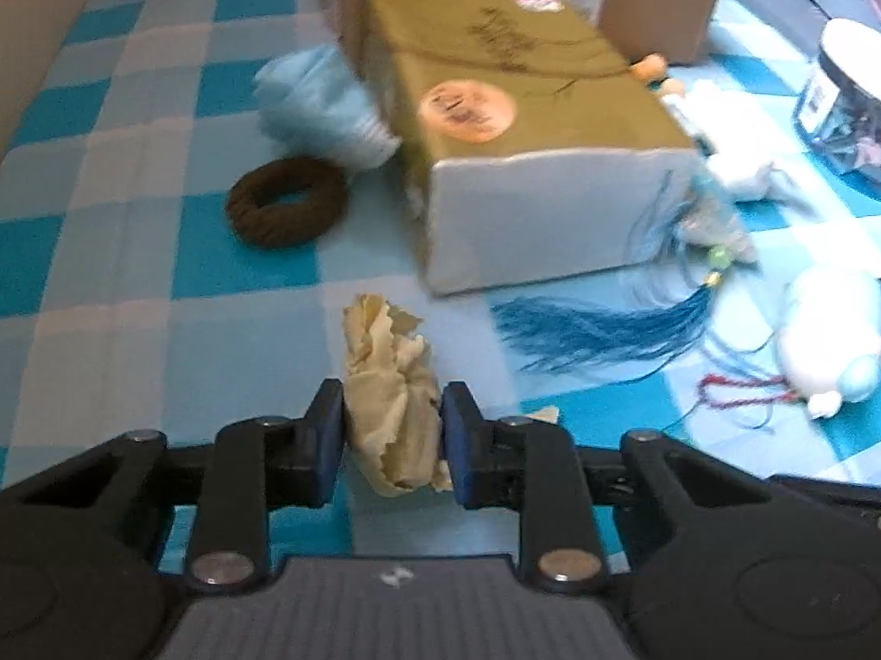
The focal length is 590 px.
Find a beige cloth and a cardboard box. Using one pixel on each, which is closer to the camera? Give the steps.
Beige cloth: pixel (391, 385), depth: about 14.2 cm
Cardboard box: pixel (545, 164), depth: about 17.2 cm
Comparison: 14.2 < 17.2
Closer to the camera: beige cloth
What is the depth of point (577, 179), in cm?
17.8
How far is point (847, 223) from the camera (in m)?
0.247
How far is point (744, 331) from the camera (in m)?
0.199
